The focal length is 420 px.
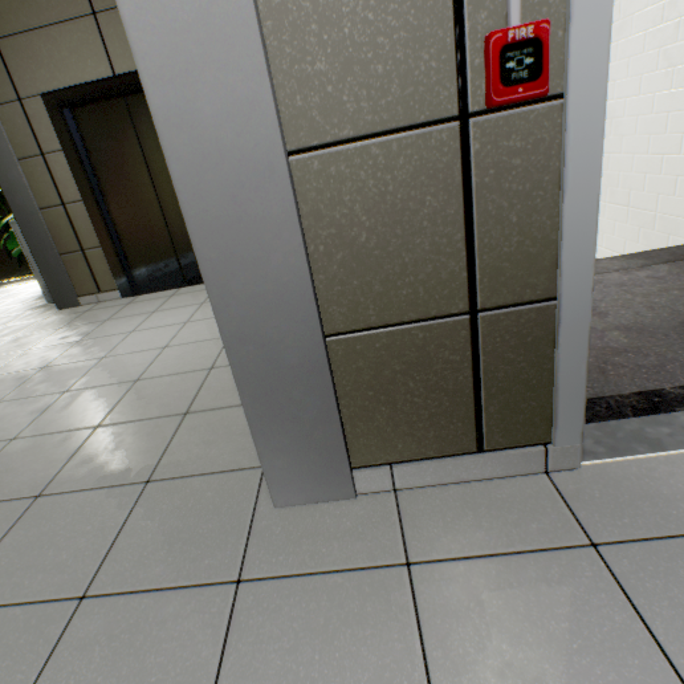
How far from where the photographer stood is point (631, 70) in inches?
160

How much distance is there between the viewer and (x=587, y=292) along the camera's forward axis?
119 centimetres

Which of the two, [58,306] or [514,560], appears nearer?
[514,560]

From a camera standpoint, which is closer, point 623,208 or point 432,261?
point 432,261

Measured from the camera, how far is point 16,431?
2310 millimetres

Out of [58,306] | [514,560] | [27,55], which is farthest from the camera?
[58,306]

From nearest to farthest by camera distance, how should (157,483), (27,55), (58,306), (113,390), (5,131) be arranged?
(157,483)
(113,390)
(27,55)
(5,131)
(58,306)

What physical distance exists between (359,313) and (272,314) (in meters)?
0.25

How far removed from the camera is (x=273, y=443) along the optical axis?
1373mm

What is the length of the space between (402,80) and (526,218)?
1.52 ft

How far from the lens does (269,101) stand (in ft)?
3.18

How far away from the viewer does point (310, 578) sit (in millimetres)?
1223

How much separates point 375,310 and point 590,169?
63cm

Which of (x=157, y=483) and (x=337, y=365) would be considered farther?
(x=157, y=483)

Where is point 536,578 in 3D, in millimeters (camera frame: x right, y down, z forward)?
(499, 612, 1132)

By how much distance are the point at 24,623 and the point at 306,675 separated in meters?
0.89

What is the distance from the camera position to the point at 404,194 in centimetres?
109

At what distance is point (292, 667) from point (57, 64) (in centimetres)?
513

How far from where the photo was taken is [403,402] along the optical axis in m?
1.35

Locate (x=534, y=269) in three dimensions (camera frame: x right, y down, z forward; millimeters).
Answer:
(520, -197, 1181)

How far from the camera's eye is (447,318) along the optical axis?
4.05 ft

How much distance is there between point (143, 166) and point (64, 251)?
4.40 feet

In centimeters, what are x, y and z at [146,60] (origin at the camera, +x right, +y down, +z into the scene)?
(-44, -64, 93)
